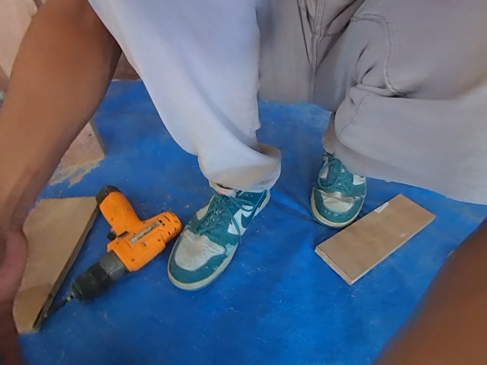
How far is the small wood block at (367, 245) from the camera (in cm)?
44.4
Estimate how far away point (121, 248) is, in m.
0.396
